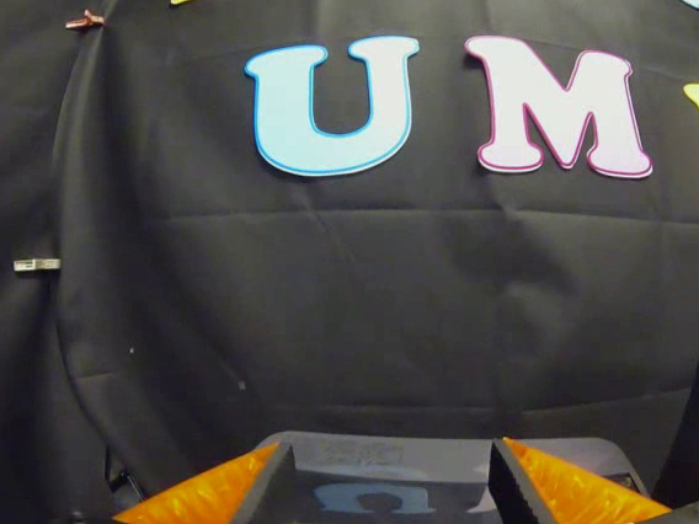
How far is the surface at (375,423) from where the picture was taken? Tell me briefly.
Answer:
The surface at (375,423) sits 67.9cm from the camera.
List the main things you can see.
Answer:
Cutout letters, dark fabric, small clips, orange-and-black gripper fingers, a shiny grey surface
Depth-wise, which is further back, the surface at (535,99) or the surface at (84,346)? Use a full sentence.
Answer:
Of the two, the surface at (535,99) and the surface at (84,346), the farther is the surface at (84,346).
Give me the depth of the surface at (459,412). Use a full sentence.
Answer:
From the viewpoint of this photo, the surface at (459,412) is 65.4cm away.
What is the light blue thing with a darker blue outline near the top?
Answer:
It is a cutout of the letter U.
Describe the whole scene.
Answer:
A dark, creased cloth hangs across the view, with pastel cutout letters near the top and small clips along a fold on the left. At the bottom, two orange-and-black gripper fingers point in toward a shiny grey surface that shows a reflection.
